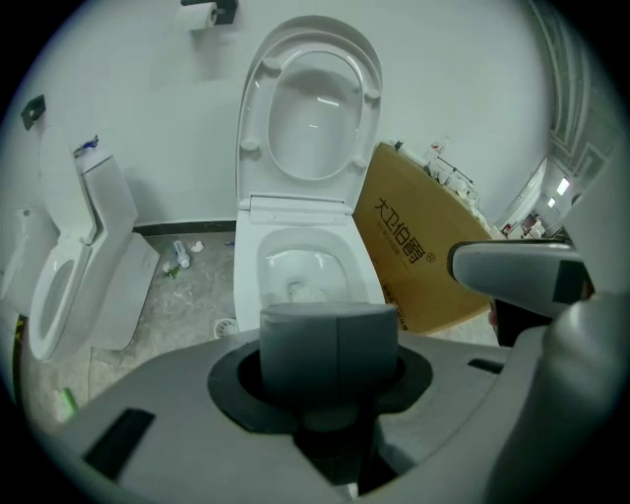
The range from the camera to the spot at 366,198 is 75.7 cm.
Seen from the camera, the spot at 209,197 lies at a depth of 66.9 cm.
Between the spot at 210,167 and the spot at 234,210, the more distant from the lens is the spot at 234,210.
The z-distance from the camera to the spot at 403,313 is 55.9 cm.
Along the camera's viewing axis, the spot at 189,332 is 49.0 cm out.
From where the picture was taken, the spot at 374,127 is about 32.7 cm away.
